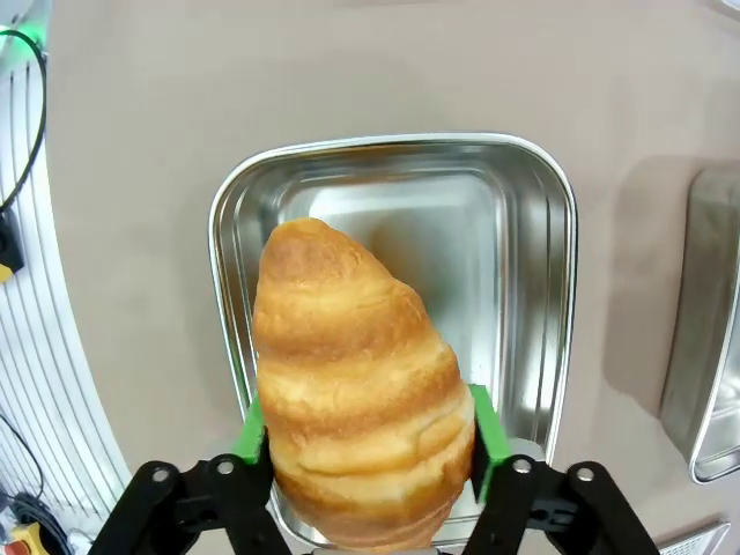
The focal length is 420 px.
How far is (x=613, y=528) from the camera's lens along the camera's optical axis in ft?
0.227

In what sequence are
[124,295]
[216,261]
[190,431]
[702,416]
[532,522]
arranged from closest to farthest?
[532,522] → [216,261] → [702,416] → [124,295] → [190,431]

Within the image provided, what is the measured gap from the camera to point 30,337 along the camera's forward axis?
1.227ft

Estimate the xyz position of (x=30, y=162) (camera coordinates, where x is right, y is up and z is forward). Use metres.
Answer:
(-0.354, 0.129, 0.317)

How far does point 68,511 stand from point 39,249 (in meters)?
0.423

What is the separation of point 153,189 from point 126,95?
2.13 inches

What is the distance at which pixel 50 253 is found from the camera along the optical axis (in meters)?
0.344

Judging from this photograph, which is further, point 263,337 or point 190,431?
point 190,431

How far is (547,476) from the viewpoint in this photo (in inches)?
3.59

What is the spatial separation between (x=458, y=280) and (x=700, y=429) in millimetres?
156

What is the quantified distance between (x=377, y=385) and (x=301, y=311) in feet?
0.080

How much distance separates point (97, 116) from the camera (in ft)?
0.582

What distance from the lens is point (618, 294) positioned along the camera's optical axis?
0.639 ft

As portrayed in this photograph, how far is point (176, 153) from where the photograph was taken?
0.601 feet

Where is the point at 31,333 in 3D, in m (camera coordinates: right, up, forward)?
(-0.398, -0.055, 0.372)

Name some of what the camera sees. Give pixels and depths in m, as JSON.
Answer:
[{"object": "steel container", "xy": [555, 231], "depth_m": 0.143}, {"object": "croissant", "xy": [360, 383], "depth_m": 0.094}]

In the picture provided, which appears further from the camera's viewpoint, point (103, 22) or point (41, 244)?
point (41, 244)

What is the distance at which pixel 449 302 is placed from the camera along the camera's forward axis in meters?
0.198
